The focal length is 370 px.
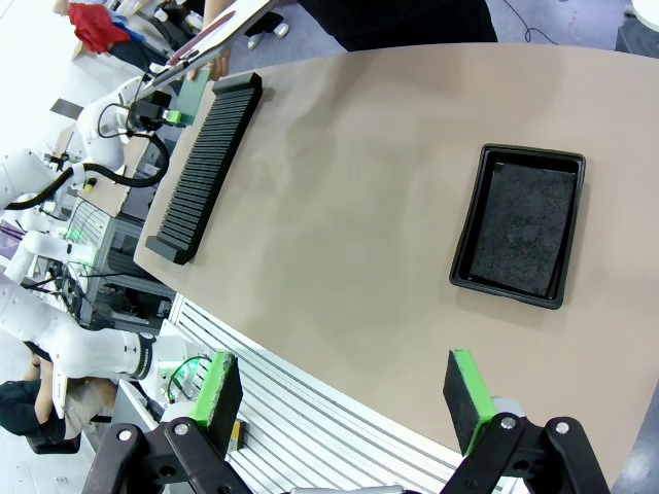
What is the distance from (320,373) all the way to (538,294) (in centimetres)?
32.5

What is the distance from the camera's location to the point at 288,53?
95.76 inches

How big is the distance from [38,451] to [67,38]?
3.948 metres

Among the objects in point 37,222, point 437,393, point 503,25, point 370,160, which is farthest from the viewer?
point 37,222

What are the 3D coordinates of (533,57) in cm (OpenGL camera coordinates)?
(31.0, 30.0, -45.1)

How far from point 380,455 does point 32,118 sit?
14.300 feet

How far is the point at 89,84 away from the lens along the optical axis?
322.2 centimetres

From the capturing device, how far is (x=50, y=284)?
2022mm

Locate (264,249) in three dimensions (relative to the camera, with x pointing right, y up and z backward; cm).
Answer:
(-12.3, 0.7, -67.5)

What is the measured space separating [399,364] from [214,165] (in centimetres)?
61.3

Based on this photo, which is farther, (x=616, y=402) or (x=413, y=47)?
(x=413, y=47)

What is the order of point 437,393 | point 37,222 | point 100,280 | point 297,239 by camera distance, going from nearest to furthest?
point 437,393 → point 297,239 → point 100,280 → point 37,222

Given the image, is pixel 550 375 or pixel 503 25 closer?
pixel 550 375

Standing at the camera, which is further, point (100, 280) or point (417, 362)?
point (100, 280)

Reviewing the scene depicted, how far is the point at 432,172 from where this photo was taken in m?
0.513

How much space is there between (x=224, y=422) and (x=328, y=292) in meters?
0.459

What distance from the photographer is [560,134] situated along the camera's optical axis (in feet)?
1.339

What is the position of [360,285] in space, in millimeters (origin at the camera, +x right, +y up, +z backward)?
(44, -46, -536)

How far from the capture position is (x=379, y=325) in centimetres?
50.2

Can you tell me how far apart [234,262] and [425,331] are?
41.2cm

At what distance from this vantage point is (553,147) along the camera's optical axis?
0.412 m

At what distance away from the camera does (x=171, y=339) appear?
3.146ft

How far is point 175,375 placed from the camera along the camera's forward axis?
35.65 inches
